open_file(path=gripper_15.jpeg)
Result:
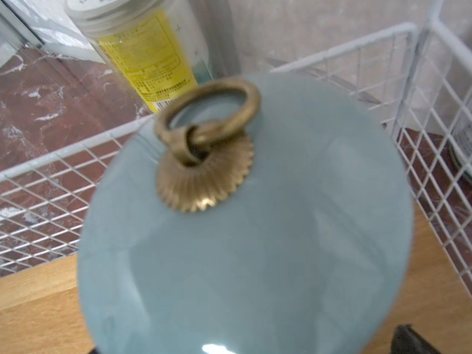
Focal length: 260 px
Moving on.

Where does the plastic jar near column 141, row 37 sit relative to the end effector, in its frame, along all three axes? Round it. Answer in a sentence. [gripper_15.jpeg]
Along the gripper's own axes, the plastic jar near column 141, row 37 is offset from the fingertips by 8 centimeters left, 10 centimeters up and 14 centimeters forward.
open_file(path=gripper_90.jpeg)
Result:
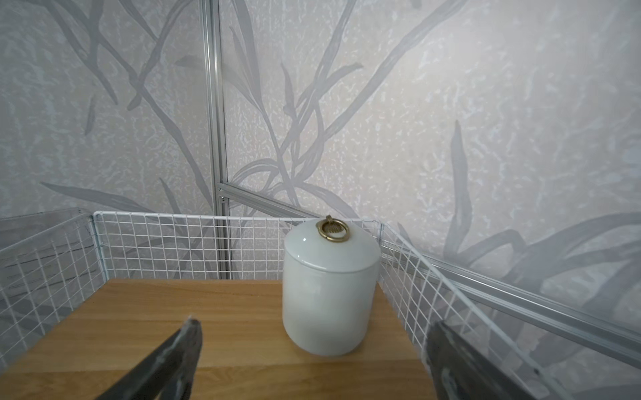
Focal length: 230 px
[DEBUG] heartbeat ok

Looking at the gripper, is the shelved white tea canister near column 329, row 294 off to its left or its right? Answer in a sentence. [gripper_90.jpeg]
The shelved white tea canister near column 329, row 294 is positioned to the gripper's right.
